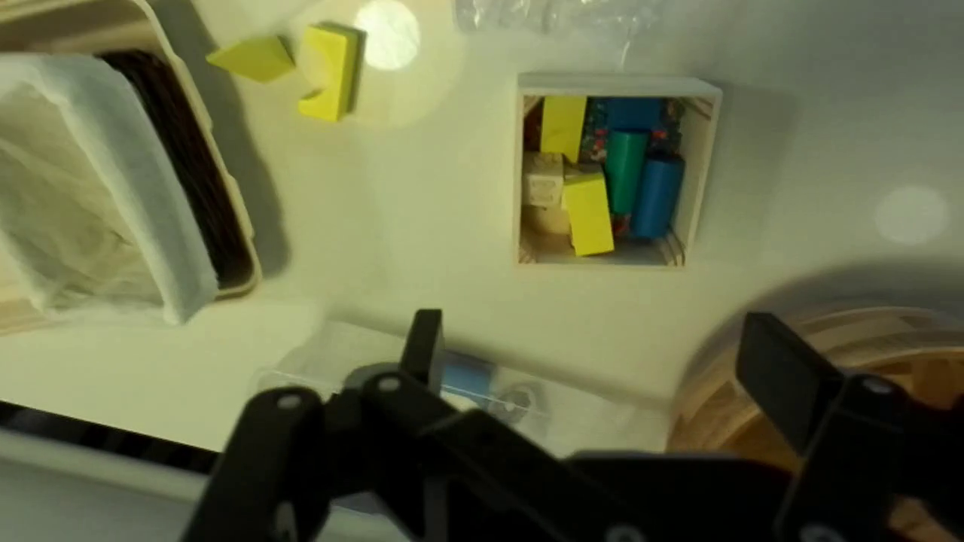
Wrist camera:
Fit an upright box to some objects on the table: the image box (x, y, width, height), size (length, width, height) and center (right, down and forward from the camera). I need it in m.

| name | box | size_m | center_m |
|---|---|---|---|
| wooden box | [513, 73, 209, 195] | [0.139, 0.132, 0.058] | [0.090, -0.072, 0.409] |

